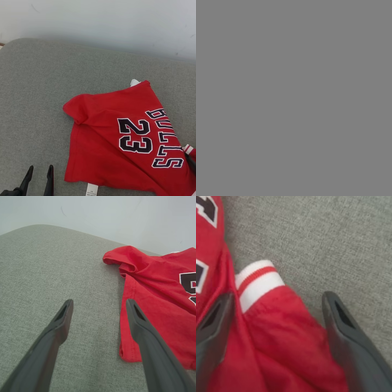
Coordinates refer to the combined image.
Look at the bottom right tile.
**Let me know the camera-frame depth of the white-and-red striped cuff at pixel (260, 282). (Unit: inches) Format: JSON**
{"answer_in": 3.7}

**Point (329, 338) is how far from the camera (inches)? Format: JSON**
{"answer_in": 3.5}

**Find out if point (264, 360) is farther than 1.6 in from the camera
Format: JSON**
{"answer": true}

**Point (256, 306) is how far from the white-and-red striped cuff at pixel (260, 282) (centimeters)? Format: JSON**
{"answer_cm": 1.0}

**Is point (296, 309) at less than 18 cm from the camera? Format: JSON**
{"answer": true}

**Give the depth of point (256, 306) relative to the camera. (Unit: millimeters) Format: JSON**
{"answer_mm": 93}

